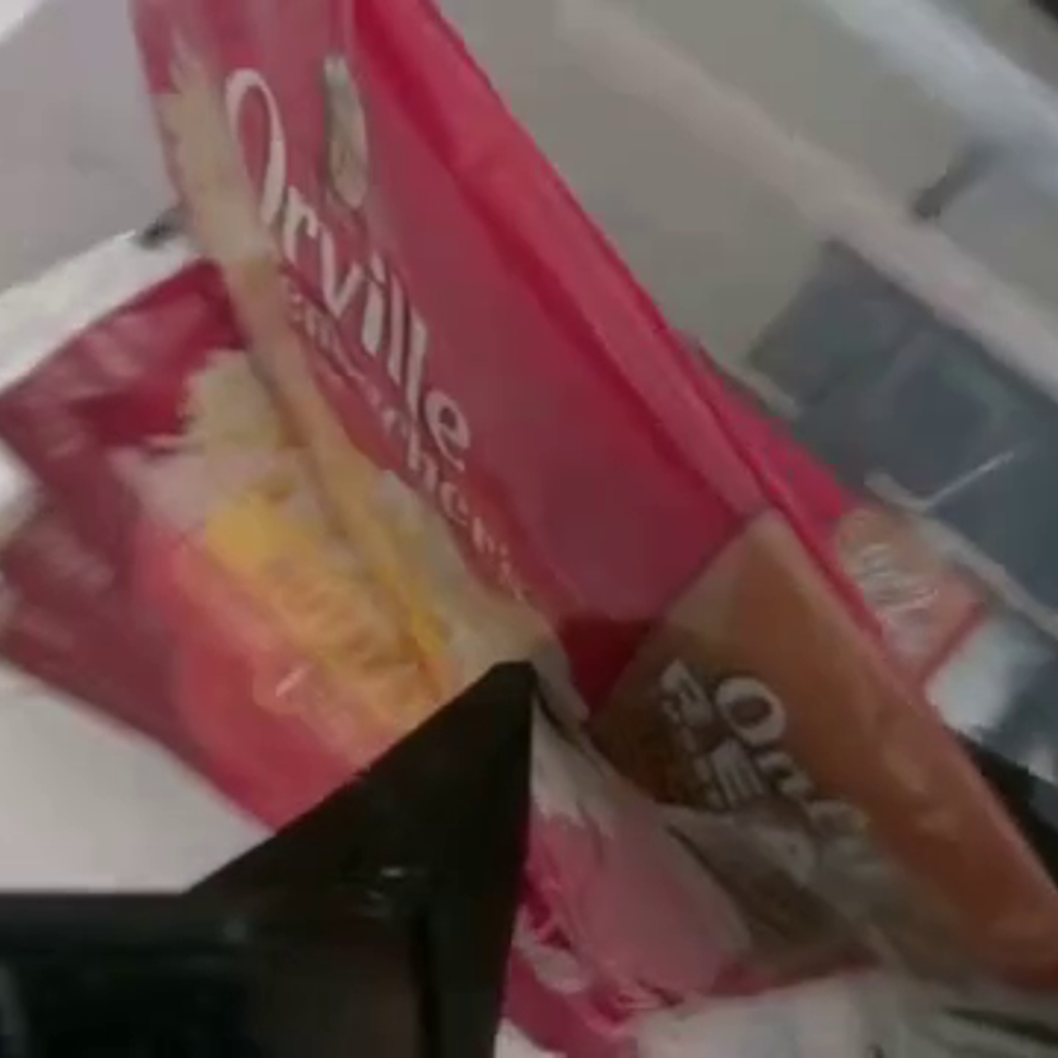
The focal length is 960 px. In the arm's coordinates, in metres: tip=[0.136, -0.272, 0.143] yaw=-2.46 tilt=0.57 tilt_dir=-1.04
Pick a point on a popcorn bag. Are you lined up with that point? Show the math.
Popcorn bag: at (471, 504)
Where the gripper would land: (652, 696)
Error right in the image ≈ -0.021 m
Error up in the image ≈ 0.018 m
Image right, in the arm's axes = (cos(yaw), sin(yaw)) = (cos(-2.46), sin(-2.46)) = (-0.777, -0.630)
Image up, in the arm's axes = (-sin(yaw), cos(yaw)) = (0.630, -0.777)
Move = error right × image right + error up × image up = -0.021 × (-0.777, -0.630) + 0.018 × (0.630, -0.777) = (0.028, -0.001) m
New position = tip + move = (0.136, -0.272) + (0.028, -0.001) = (0.164, -0.273) m
Distance to move = √(0.028² + (-0.001)²) = 0.028 m
Lined up (within 0.02 m)? 0.028 ≥ 0.02, so no
